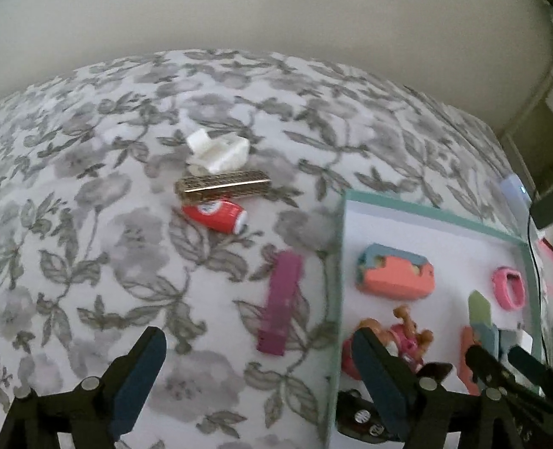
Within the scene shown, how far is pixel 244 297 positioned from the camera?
0.630 ft

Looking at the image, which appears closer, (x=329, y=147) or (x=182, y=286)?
(x=182, y=286)

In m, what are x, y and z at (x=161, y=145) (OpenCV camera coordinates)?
(-0.124, -0.091, 0.258)

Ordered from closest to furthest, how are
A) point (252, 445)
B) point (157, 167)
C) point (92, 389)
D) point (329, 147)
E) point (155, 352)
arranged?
point (92, 389) → point (155, 352) → point (252, 445) → point (157, 167) → point (329, 147)

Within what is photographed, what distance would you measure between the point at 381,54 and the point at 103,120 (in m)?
0.484

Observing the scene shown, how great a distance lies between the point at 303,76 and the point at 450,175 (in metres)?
0.254

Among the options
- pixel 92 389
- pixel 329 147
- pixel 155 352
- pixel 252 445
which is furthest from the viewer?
pixel 329 147

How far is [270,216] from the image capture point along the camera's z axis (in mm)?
229

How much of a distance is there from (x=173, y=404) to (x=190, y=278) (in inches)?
3.96

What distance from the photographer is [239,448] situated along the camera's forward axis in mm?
135

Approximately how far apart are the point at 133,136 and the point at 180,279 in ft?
0.614

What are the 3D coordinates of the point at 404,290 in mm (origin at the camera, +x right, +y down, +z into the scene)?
(104, 50, 187)

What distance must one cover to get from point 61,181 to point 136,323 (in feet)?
0.663

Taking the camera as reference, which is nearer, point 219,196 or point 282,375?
point 282,375

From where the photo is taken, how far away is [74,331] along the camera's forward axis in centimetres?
15.6

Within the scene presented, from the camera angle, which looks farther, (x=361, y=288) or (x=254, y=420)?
(x=361, y=288)

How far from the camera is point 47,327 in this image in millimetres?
152

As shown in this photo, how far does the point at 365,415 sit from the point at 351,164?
233mm

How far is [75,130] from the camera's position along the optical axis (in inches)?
10.56

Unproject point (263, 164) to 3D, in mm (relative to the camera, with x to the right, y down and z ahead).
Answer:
(-12, -60, 255)

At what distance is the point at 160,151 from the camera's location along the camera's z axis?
0.830ft

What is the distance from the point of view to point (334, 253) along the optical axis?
219 mm

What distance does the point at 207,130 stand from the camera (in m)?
0.272
